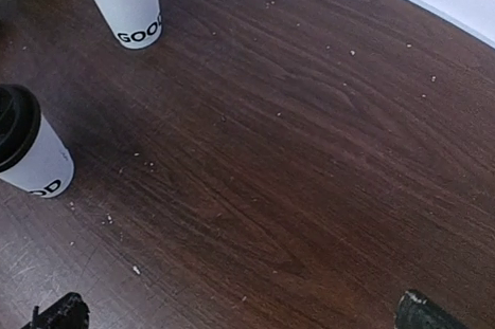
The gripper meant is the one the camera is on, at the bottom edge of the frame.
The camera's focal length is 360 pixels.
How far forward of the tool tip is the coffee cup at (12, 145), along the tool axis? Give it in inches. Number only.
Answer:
6.8
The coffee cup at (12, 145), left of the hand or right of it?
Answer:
left
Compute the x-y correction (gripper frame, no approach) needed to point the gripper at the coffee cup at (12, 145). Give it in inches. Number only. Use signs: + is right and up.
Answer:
[-7.6, -1.3]
